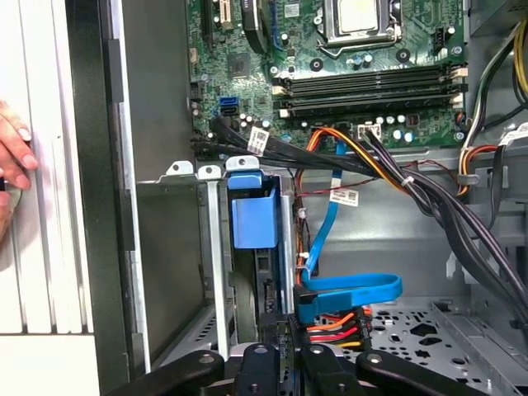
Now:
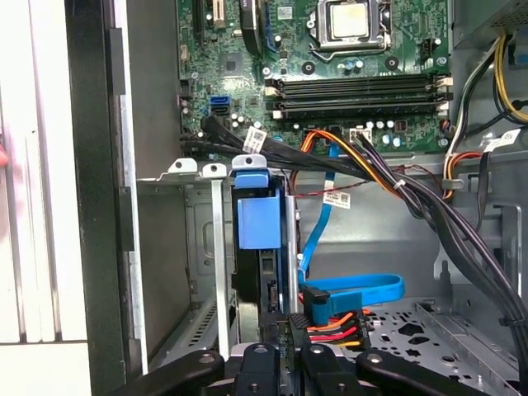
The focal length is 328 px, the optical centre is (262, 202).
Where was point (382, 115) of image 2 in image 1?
[392, 109]
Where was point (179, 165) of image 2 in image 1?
[176, 168]
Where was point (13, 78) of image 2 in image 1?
[40, 88]
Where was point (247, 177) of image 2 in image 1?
[240, 178]
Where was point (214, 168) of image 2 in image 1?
[209, 170]
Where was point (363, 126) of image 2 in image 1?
[372, 122]
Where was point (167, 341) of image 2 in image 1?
[178, 336]
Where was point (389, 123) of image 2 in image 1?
[400, 118]
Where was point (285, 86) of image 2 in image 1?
[292, 84]
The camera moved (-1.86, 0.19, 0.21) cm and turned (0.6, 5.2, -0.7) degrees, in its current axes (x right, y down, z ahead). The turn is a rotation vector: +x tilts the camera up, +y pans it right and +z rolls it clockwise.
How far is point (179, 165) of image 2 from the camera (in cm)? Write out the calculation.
In image 1: (176, 168)
Lens distortion: small
Corrected for the turn = (176, 168) rotated by (-0.6, -5.2, 0.7) degrees = (144, 169)
Disparity in x = 144 − 179 = -35 px
Pixels from centre = 144 − 262 = -118 px
Depth = (focal length × move right − pixels from centre × move ahead) ÷ disparity = (328 × (-1.86) − (-118) × 0.21) ÷ (-35) = (-610.08 − (-24.78)) ÷ (-35) = -585.3 ÷ (-35) = 16.7 cm
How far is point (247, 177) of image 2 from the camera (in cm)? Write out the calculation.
In image 1: (240, 178)
Lens distortion: small
Corrected for the turn = (240, 178) rotated by (-0.6, -5.2, 0.7) degrees = (210, 181)
Disparity in x = 210 − 247 = -37 px
Pixels from centre = 210 − 262 = -52 px
Depth = (focal length × move right − pixels from centre × move ahead) ÷ disparity = (328 × (-1.86) − (-52) × 0.21) ÷ (-37) = (-610.08 − (-10.92)) ÷ (-37) = -599.16 ÷ (-37) = 16.2 cm
